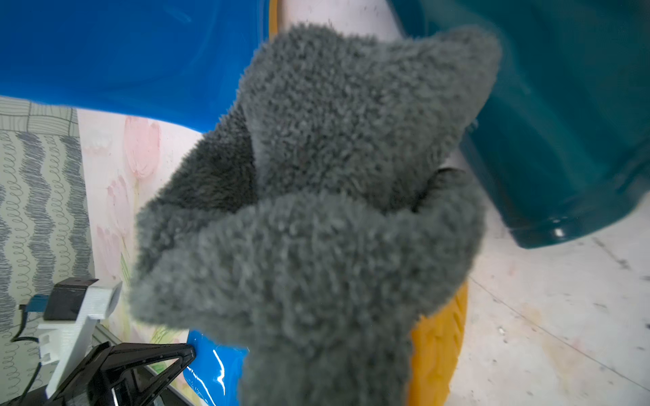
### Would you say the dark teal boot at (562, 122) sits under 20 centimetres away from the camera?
Yes.

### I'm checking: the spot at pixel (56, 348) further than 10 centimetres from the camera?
Yes.

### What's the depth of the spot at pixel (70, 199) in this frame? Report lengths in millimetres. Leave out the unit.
495

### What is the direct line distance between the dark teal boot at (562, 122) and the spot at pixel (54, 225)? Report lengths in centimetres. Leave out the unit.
78.2

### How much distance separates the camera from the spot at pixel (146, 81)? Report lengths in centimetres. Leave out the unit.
12.0

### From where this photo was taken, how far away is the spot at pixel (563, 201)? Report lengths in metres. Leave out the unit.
0.111

